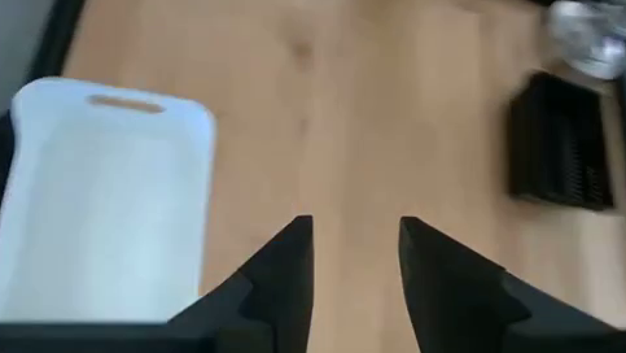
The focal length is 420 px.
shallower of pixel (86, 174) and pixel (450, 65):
pixel (86, 174)
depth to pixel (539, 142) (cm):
48.0
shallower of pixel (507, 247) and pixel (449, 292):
pixel (449, 292)
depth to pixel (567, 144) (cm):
53.8
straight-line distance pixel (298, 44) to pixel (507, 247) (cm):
34.0
